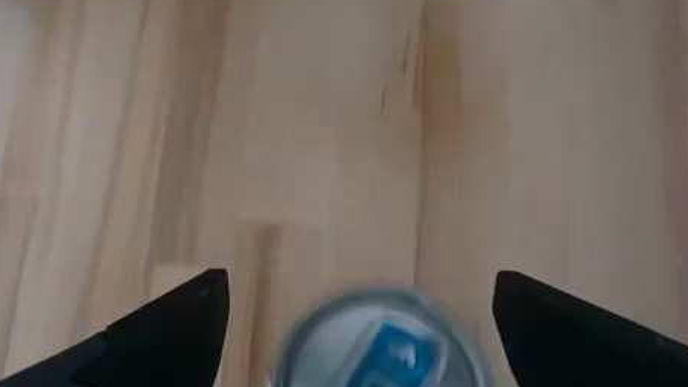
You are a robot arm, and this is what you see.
larger camera distance the slim silver-and-blue can or the point at [498, 197]:
point at [498, 197]
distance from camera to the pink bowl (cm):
not in view
the point at [498, 71] depth value (cm):
27
the point at [301, 52] depth estimate (cm):
28
